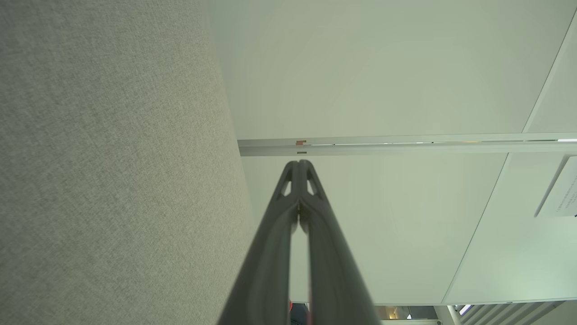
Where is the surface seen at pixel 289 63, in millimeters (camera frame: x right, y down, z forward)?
(4, -269, 635)

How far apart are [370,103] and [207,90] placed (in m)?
0.502

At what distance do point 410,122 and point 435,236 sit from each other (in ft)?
1.662

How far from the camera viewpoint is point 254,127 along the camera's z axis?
29.37 inches

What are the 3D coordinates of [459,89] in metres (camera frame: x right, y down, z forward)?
(0.474, -0.185, 0.595)

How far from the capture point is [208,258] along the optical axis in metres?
0.306

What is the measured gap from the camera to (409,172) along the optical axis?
28.91 inches

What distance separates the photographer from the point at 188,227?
260 mm

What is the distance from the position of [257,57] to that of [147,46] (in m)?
0.474

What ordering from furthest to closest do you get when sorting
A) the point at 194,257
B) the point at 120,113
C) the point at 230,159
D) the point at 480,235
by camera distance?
the point at 480,235, the point at 230,159, the point at 194,257, the point at 120,113

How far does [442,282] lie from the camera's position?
99.1cm

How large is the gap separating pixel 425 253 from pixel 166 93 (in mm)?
1084

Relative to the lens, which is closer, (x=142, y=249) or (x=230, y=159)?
(x=142, y=249)

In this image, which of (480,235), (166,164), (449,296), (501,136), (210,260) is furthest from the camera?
(449,296)

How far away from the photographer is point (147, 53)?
200 mm

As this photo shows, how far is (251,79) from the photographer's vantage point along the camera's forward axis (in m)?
0.667

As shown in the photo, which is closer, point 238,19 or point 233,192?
point 233,192

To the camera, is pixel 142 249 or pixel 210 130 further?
pixel 210 130

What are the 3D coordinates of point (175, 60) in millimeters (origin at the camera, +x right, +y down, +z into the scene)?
(-125, -107, 242)

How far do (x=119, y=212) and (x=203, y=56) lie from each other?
0.235m

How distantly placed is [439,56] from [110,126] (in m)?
0.708

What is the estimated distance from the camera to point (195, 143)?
280mm

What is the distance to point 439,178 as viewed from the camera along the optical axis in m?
0.732
